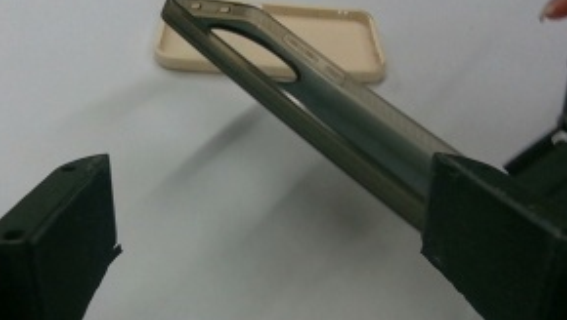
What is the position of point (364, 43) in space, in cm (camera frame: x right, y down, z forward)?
(6.3, -9.2, 34.1)

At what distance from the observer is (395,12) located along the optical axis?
1.251 ft

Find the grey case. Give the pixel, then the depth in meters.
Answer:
(311, 94), 0.229 meters

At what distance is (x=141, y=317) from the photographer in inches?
7.60

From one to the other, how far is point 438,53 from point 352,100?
0.172 m

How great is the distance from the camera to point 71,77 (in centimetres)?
27.9

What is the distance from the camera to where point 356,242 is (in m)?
0.236

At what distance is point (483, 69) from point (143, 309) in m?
0.304

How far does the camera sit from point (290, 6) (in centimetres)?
34.9

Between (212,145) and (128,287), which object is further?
(212,145)

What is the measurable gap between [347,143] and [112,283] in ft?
0.429

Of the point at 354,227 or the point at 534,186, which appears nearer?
the point at 534,186

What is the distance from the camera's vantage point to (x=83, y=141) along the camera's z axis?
247mm

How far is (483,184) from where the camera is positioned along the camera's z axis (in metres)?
0.084

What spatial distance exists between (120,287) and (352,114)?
14.3 cm

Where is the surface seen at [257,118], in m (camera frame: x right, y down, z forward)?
(-0.018, -0.028, 0.281)

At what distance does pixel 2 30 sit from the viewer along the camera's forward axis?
298 millimetres

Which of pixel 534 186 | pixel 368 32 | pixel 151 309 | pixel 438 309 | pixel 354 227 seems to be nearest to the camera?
pixel 534 186

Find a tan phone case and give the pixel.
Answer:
(311, 40)
